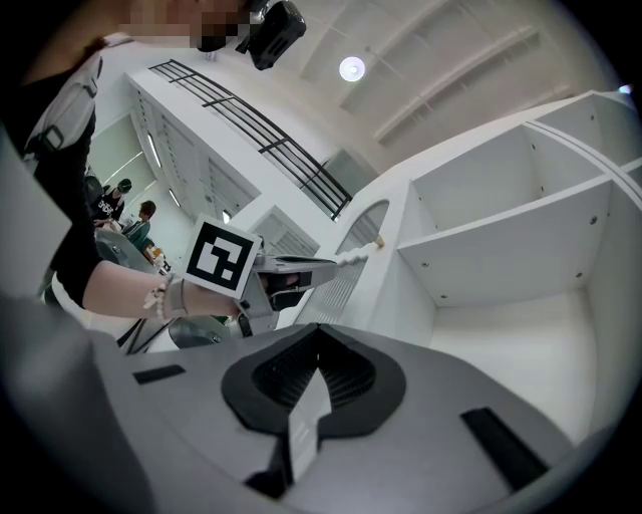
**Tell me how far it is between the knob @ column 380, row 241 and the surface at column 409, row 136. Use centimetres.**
419 cm

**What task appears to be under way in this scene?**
A person appears to be using a hand-held gripper to reach for the small knob on a white cabinet.

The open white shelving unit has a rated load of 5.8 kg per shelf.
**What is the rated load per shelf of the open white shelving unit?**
5.8 kg per shelf

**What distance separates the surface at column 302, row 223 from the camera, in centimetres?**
183 cm

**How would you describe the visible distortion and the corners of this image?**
The image has strong fisheye distortion, and its corners are dark.

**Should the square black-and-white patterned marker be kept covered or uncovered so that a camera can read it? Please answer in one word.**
Uncovered

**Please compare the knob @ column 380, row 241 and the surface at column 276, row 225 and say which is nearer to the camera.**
the knob @ column 380, row 241

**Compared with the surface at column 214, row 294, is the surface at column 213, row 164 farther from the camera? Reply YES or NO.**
YES

